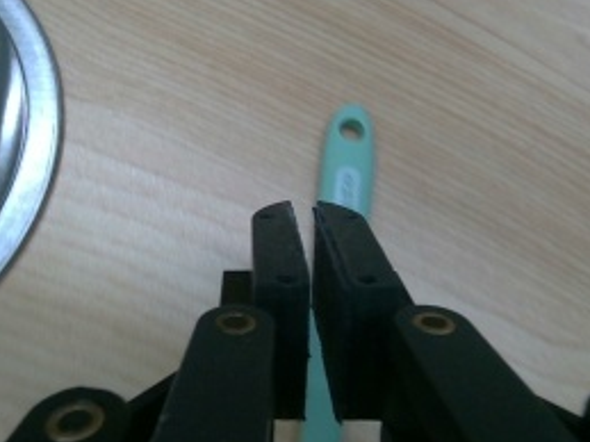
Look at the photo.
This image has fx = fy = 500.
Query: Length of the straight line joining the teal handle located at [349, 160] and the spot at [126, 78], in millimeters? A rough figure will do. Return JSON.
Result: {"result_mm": 73}
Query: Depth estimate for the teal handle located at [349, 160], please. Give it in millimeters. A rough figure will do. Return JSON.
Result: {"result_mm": 147}
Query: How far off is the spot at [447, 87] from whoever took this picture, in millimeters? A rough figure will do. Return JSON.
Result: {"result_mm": 160}
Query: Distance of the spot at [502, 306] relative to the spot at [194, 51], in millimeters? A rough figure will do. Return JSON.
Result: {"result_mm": 120}
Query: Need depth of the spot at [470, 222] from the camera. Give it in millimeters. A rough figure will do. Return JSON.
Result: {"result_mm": 151}
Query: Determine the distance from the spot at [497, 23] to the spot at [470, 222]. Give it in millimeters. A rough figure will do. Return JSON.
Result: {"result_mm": 70}
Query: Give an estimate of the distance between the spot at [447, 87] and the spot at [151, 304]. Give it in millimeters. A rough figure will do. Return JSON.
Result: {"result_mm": 113}
